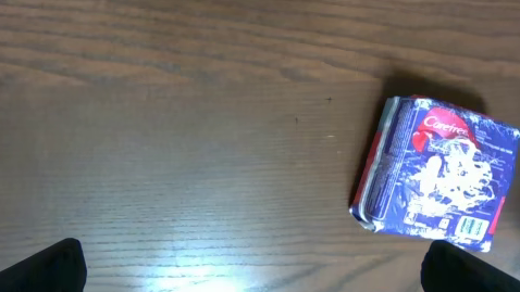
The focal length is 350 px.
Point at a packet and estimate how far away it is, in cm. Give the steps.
Position in the image: (437, 180)
Edge pixels: (370, 154), (504, 199)
Span in pixels = sqrt((504 - 370)^2 + (199 - 154)^2) = 141 px
True span ≈ 12.5 cm
Distance = focal length * true span / span in pixels = 350 * 12.5 / 141 = 31.0 cm
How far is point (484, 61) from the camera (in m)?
0.367
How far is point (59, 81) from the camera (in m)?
0.285
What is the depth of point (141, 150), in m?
0.303
